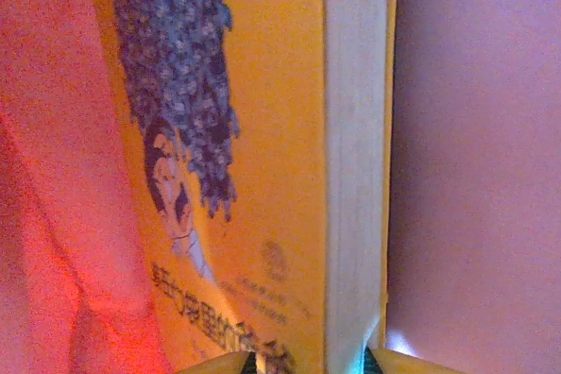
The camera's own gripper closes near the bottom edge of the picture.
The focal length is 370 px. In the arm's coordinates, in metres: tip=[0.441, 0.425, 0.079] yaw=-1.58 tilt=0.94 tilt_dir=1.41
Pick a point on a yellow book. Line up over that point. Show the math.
Yellow book: pixel (255, 151)
Spot straight below the gripper: (309, 366)
Offset right in the picture ≈ -0.015 m
Offset up in the picture ≈ 0.053 m
Picture right, in the arm's axes = (cos(yaw), sin(yaw)) = (cos(-1.58), sin(-1.58)) = (-0.009, -1.000)
Picture up, in the arm's axes = (-sin(yaw), cos(yaw)) = (1.000, -0.009)
Move = offset right × picture right + offset up × picture up = -0.015 × (-0.009, -1.000) + 0.053 × (1.000, -0.009) = (0.053, 0.015) m
New position = tip + move = (0.441, 0.425) + (0.053, 0.015) = (0.494, 0.440) m
Length of the move = √(0.053² + 0.015²) = 0.055 m
Lined up to begin with (within 0.02 m)? 0.055 ≥ 0.02, so no
